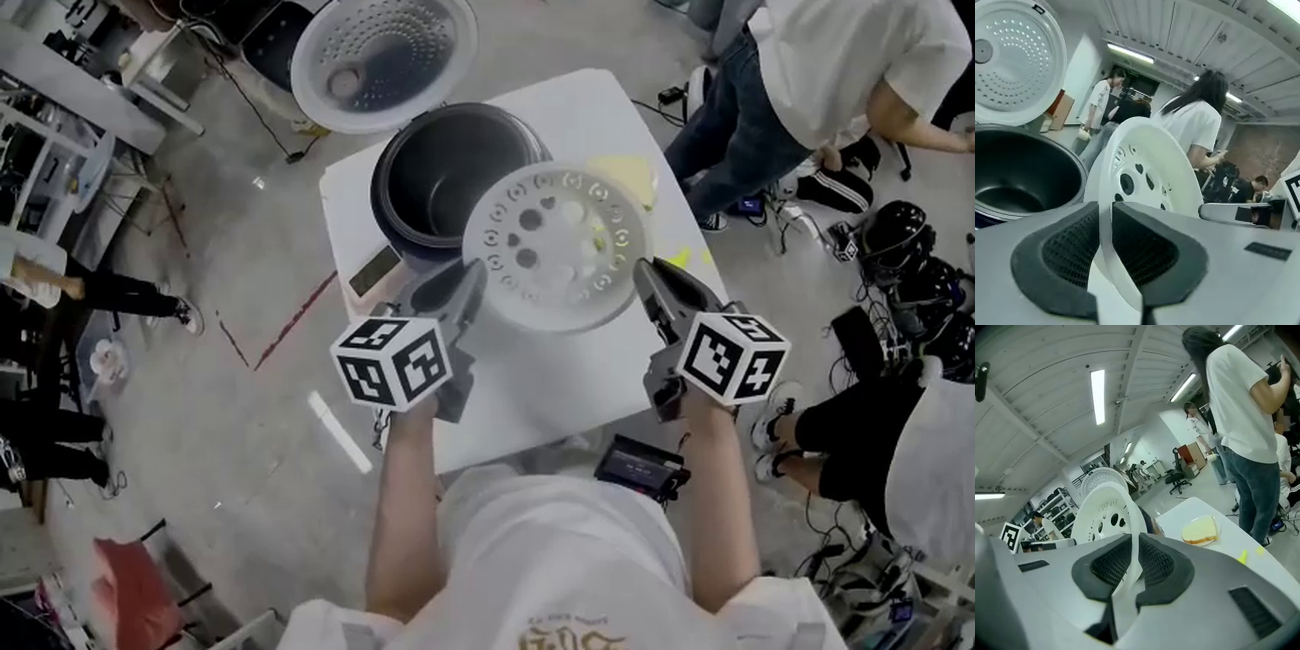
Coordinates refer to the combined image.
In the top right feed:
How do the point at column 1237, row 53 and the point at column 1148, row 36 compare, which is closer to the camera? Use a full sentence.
Measured from the camera, the closer of the point at column 1237, row 53 and the point at column 1148, row 36 is the point at column 1237, row 53.
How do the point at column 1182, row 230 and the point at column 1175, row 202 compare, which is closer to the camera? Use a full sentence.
Measured from the camera, the closer of the point at column 1182, row 230 and the point at column 1175, row 202 is the point at column 1182, row 230.
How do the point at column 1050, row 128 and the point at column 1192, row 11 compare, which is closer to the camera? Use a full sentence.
Measured from the camera, the closer of the point at column 1050, row 128 and the point at column 1192, row 11 is the point at column 1192, row 11.
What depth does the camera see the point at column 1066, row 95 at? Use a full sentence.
The scene depth at the point at column 1066, row 95 is 2.70m.
